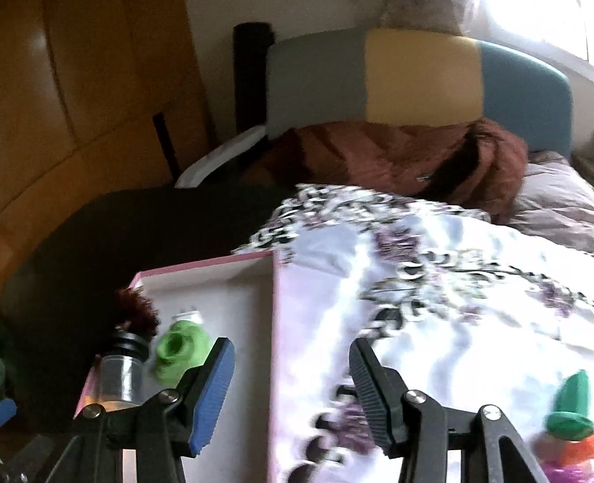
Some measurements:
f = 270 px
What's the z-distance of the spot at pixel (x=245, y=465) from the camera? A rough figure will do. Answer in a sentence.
The range from the camera to the spot at pixel (x=245, y=465) is 14 cm.

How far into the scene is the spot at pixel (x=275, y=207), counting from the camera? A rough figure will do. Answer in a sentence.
The distance from the camera to the spot at pixel (x=275, y=207) comes out to 42 cm.

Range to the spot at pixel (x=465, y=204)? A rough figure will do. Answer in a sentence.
The spot at pixel (x=465, y=204) is at a depth of 49 cm.

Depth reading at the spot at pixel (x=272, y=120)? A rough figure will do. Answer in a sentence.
In camera coordinates, the spot at pixel (x=272, y=120) has a depth of 93 cm.

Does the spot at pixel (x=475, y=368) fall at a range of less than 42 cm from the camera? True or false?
true

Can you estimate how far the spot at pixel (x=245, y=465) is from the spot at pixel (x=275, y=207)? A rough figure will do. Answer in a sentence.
The vector from the spot at pixel (x=275, y=207) to the spot at pixel (x=245, y=465) has a length of 34 cm.

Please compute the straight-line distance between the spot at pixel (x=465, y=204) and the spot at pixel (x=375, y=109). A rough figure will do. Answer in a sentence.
The actual distance between the spot at pixel (x=465, y=204) and the spot at pixel (x=375, y=109) is close to 45 cm.

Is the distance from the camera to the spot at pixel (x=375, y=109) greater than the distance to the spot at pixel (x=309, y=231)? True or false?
true

